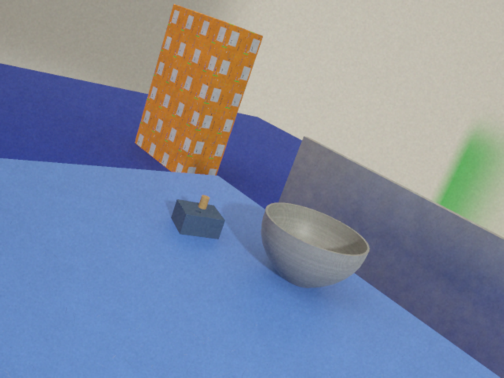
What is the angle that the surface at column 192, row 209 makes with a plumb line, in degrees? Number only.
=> 89
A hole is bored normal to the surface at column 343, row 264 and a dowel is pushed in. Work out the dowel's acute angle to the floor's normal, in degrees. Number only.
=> 83
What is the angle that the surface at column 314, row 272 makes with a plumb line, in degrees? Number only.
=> 24
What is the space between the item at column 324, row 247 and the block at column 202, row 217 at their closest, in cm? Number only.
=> 7
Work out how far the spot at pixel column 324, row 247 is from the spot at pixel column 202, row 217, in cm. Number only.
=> 22
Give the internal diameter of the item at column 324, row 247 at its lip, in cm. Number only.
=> 16
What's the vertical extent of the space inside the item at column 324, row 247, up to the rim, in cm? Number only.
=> 9
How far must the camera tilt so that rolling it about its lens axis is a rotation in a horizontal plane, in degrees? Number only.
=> 74
